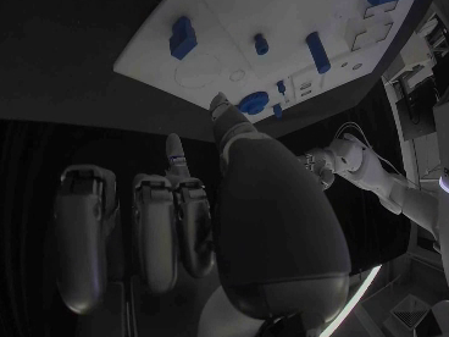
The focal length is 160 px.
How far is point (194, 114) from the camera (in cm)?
31.9
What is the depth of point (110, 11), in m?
0.099
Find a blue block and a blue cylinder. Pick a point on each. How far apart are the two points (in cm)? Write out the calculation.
Blue block: pixel (182, 40), depth ≈ 11.9 cm
Blue cylinder: pixel (322, 65), depth ≈ 14.6 cm
Gap in the image plane ≈ 14.5 cm
Depth gap = 14.6 − 11.9 = 2.7 cm
Total distance = √(gap in the image plane² + depth gap²) = √(14.5² + 2.7²) = 14.7 cm
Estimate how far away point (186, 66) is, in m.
0.185
